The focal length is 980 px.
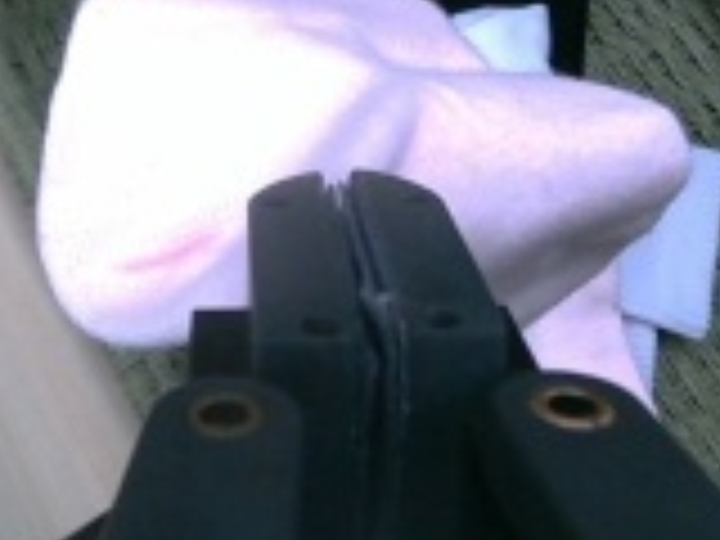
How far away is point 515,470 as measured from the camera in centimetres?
7.1

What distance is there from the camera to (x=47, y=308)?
354 mm

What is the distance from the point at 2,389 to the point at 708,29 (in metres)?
0.29

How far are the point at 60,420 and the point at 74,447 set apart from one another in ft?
0.04

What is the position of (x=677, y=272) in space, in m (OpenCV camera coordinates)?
(0.106, 0.000, 0.347)

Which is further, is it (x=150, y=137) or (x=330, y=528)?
(x=150, y=137)

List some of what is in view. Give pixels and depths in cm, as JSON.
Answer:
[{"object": "pink cloth", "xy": [312, 132], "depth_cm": 13.9}]

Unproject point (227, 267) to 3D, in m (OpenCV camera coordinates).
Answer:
(-0.018, 0.000, 0.133)

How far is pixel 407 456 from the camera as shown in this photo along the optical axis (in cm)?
8.3

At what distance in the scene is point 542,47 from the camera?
13.73 inches

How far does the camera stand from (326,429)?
0.266ft

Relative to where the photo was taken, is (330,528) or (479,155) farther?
(479,155)

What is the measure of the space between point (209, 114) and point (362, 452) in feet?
0.25

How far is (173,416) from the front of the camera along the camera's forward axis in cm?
7.1

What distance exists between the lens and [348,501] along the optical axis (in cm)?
8.3

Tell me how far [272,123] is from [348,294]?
0.06m

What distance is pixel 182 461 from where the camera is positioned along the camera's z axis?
0.218 ft

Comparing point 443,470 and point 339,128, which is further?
point 339,128
